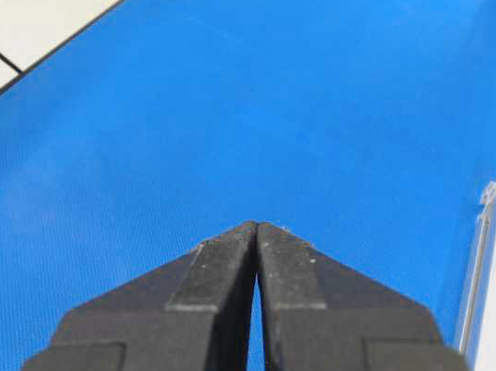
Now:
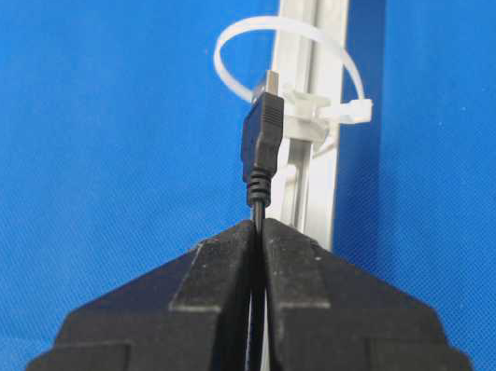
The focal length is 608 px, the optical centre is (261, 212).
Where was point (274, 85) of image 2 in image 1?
out of view
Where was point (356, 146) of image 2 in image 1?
out of view
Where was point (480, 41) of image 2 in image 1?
out of view
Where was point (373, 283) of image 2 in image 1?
on the gripper
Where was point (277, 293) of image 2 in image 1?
on the gripper
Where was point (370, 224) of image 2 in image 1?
out of view
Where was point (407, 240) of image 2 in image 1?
out of view
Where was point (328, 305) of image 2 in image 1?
on the gripper
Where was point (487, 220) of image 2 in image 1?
out of view
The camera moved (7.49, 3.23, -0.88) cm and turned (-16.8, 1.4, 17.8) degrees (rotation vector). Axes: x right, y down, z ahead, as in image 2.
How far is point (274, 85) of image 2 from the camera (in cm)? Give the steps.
In image 1: out of view, so can't triangulate
Depth by eye ≈ 15.9 cm
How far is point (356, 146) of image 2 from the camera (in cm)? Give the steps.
In image 1: out of view, so can't triangulate
Depth by eye ≈ 25.9 cm
